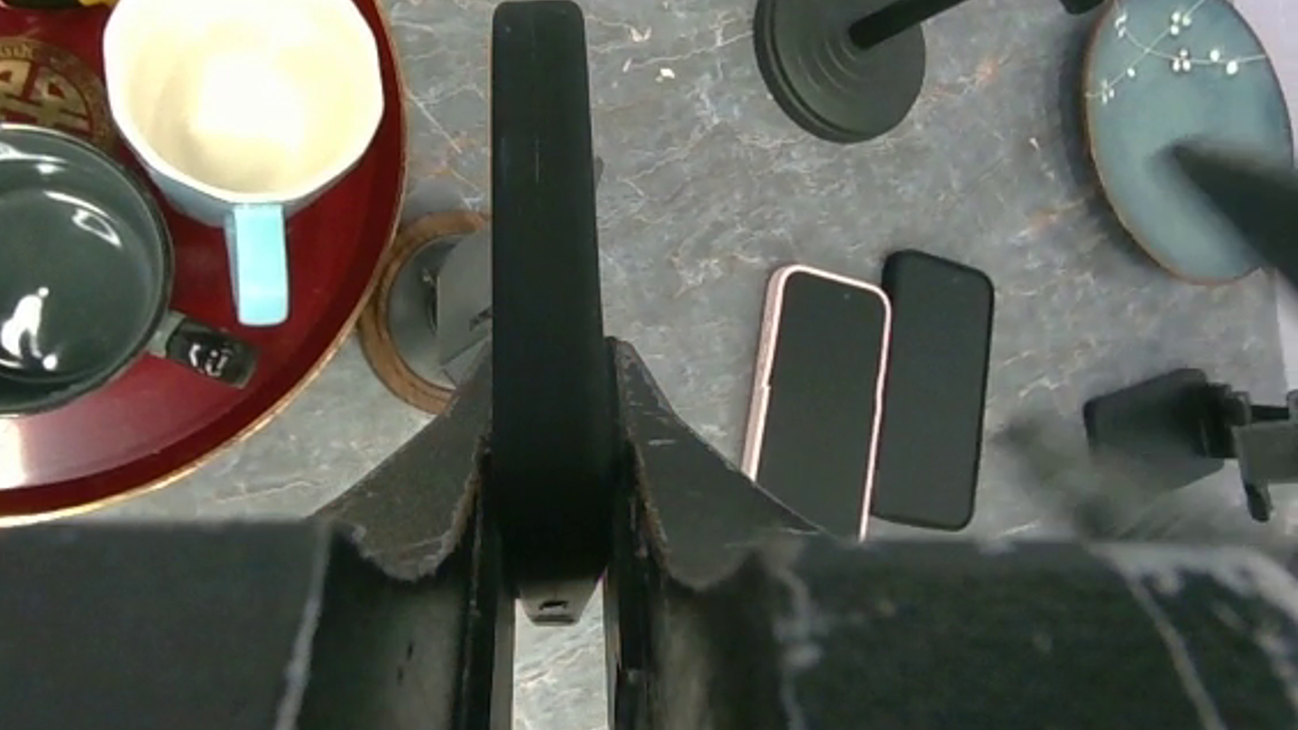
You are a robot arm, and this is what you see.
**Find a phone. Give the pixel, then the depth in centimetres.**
(539, 226), 10.6 centimetres

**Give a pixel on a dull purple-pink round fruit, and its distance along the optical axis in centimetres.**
This photo doesn't show any dull purple-pink round fruit.

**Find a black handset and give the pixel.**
(935, 388)

